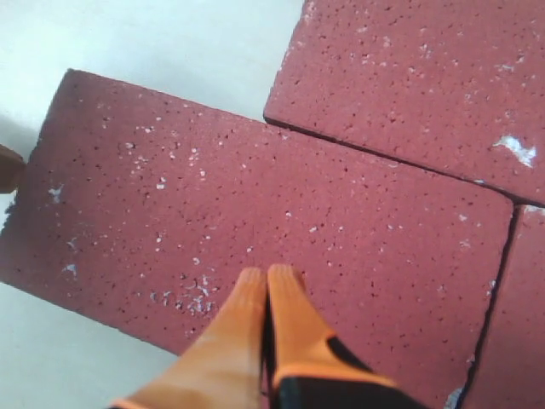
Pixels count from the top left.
Depth-wise, how much farther is the spot at (132, 371) than the spot at (316, 393)?
Looks like 185 millimeters.

Which of the spot at (218, 298) and the spot at (226, 332) is the camera farther from?
The spot at (218, 298) is further away.

Between the spot at (521, 138) and the spot at (196, 58), what's closest to the camera?
It's the spot at (521, 138).

